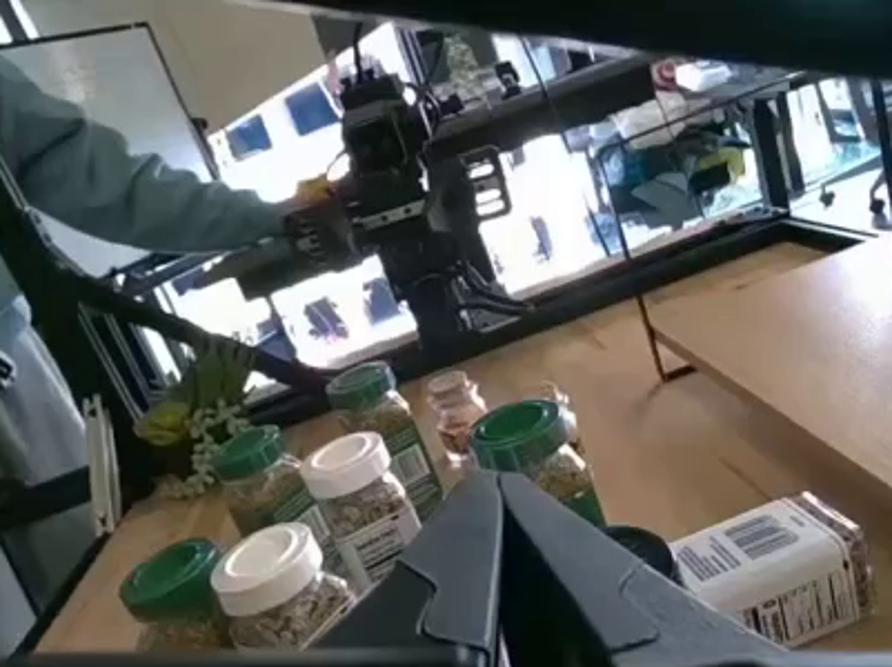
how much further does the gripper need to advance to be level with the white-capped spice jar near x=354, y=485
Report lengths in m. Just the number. 0.209
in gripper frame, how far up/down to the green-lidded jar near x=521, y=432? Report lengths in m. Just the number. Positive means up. -0.077
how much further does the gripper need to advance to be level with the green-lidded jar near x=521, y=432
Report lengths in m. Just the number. 0.187
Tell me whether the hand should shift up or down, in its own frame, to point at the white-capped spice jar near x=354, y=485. down
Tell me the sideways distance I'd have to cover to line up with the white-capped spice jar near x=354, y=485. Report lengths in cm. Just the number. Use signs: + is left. 4.5
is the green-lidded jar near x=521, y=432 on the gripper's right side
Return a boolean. true
